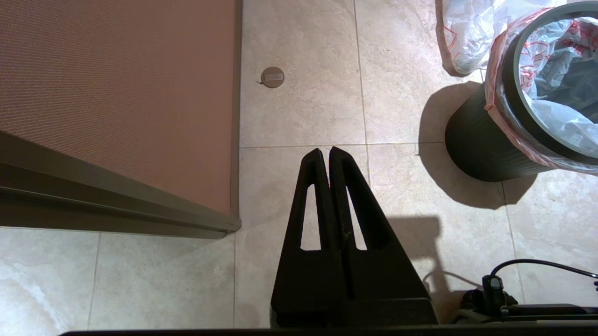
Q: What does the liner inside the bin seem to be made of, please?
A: Thin, translucent plastic.
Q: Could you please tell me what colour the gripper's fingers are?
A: The gripper's fingers are black.
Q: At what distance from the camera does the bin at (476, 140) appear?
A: approximately 23.4 in
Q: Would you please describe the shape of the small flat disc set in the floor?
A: The small disc is round.
